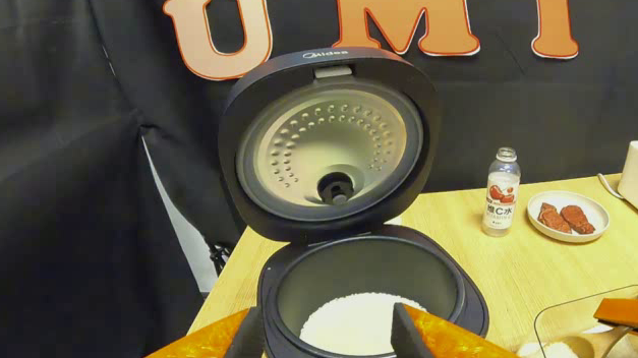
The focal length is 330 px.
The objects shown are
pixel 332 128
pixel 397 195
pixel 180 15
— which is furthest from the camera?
pixel 180 15

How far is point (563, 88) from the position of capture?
0.630m

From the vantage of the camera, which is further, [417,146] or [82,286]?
[82,286]

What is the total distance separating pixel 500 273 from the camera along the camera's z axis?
49.9cm

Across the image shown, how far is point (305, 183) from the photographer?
0.371 meters

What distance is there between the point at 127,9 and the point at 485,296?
1.152 meters

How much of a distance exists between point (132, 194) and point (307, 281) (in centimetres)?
75.5

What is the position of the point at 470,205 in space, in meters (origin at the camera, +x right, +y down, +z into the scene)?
(0.376, 0.075, 0.743)

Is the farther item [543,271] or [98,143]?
[98,143]

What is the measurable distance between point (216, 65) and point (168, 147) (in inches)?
13.65

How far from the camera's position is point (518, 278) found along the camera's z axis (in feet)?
1.555

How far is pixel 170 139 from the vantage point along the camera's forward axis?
91.8 cm

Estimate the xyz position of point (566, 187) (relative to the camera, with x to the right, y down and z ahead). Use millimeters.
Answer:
(693, 26, 719)

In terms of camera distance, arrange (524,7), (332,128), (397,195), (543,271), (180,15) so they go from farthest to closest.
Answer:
(180,15)
(524,7)
(543,271)
(397,195)
(332,128)

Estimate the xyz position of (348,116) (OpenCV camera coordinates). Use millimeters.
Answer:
(28, -68, 306)

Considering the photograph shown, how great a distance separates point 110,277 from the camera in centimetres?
75.2

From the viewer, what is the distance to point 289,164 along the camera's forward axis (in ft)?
1.129

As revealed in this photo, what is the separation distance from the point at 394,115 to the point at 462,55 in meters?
0.510

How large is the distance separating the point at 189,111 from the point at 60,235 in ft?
1.736

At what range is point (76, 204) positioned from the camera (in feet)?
2.150

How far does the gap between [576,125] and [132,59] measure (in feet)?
4.157

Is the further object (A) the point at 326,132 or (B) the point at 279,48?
(B) the point at 279,48

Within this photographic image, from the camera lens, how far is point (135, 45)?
75.0 cm
